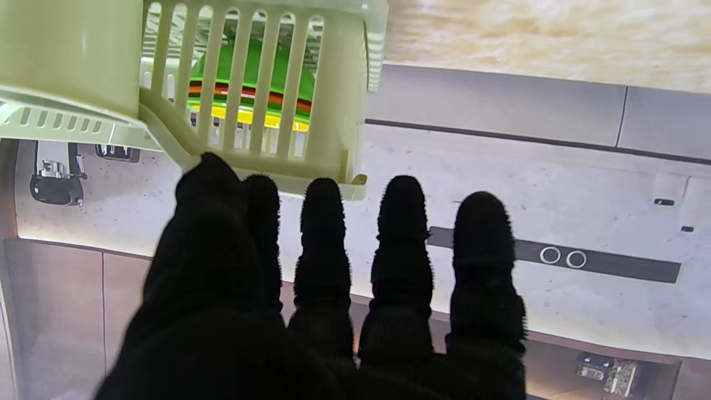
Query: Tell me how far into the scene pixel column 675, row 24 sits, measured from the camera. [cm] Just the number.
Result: 25.7
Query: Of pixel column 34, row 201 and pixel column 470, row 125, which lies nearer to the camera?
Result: pixel column 470, row 125
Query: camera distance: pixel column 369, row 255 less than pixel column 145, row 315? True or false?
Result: False
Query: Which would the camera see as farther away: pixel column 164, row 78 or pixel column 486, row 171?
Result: pixel column 486, row 171
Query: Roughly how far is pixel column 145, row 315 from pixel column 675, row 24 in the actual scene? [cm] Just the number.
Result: 42.7
